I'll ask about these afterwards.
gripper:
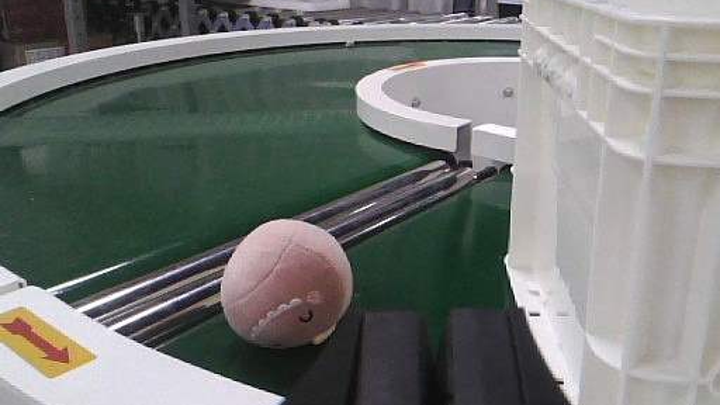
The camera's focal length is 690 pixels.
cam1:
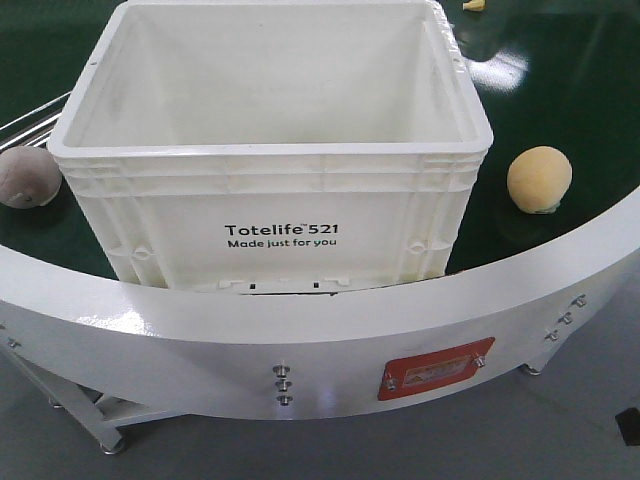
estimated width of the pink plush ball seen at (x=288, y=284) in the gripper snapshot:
8 cm.
